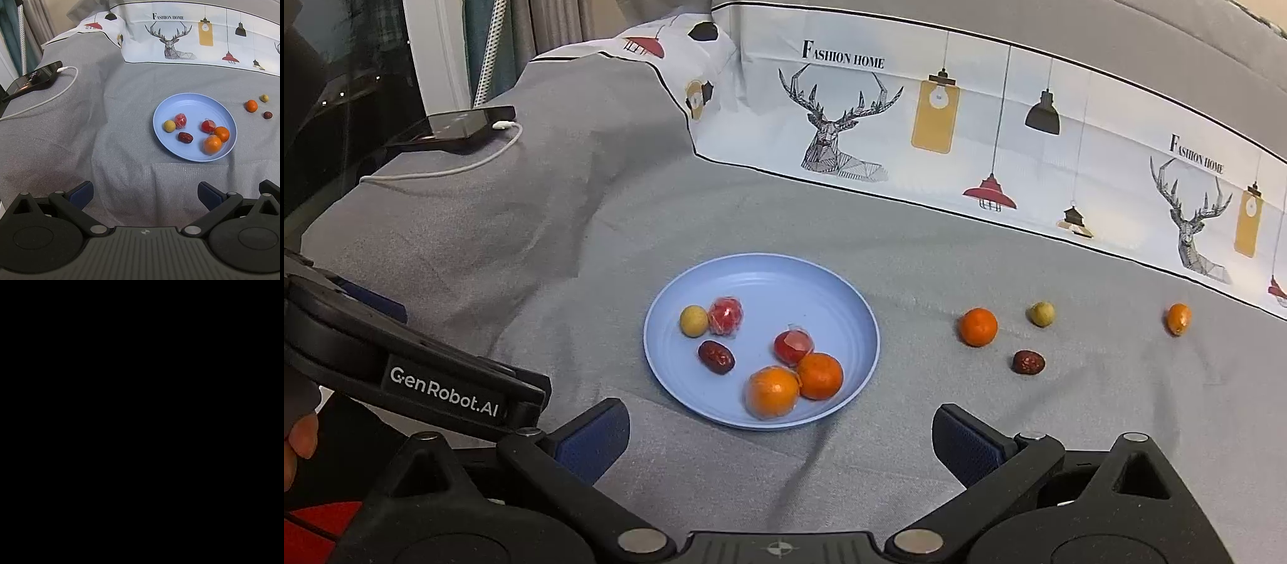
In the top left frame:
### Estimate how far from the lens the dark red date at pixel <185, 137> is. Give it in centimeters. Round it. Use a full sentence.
The dark red date at pixel <185, 137> lies at roughly 33cm from the camera.

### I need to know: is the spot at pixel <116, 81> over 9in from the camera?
yep

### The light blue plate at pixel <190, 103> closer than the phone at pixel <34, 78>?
nope

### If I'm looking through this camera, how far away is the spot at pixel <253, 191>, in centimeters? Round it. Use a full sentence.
From the viewpoint of this photo, the spot at pixel <253, 191> is 25cm away.

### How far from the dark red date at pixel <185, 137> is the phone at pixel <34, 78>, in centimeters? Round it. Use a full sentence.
The phone at pixel <34, 78> and the dark red date at pixel <185, 137> sit about 34cm from each other.

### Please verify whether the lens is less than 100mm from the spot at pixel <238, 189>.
nope

